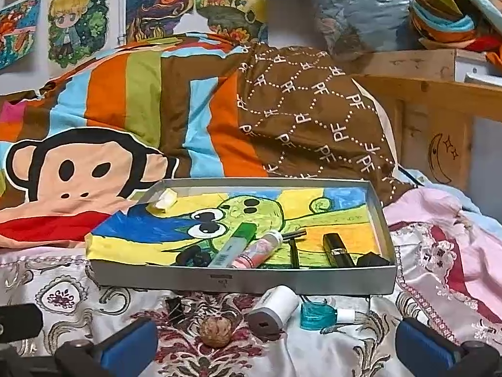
Edge to edge, how wide is the walnut near [214, 329], in inches? Answer in JSON.
=> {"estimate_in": 1.2}
